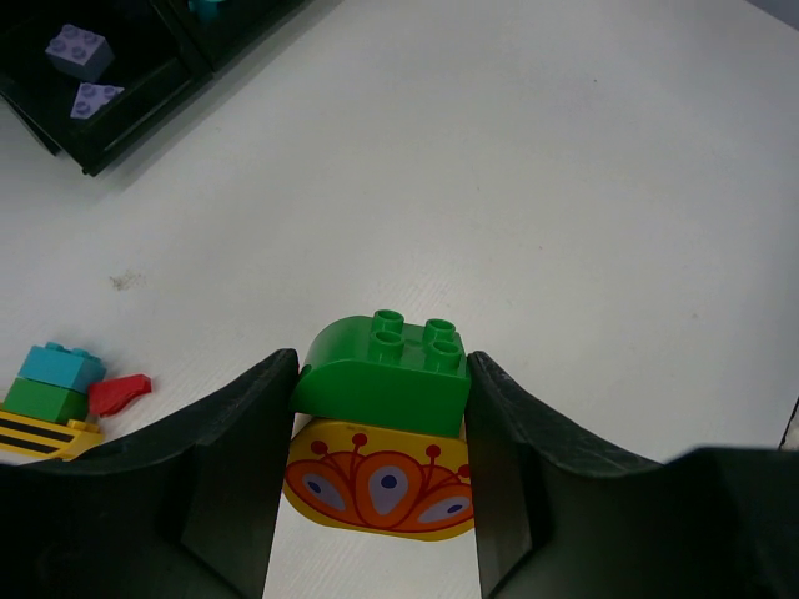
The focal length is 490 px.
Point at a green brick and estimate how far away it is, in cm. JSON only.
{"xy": [381, 371], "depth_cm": 12.5}
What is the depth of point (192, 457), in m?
0.075
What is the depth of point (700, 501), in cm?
3.8
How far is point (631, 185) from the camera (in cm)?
41.0
